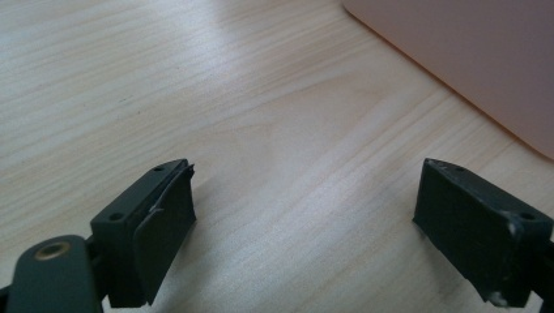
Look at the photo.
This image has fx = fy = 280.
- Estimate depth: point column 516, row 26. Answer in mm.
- Roughly 96mm from the viewpoint.
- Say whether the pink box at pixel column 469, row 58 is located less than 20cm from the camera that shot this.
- Yes.
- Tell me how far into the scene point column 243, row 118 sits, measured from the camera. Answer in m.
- 0.124m, roughly.
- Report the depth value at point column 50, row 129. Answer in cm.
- Depth: 12.0cm.
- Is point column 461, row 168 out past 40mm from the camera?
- Yes.
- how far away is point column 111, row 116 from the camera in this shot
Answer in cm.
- About 12.4cm.
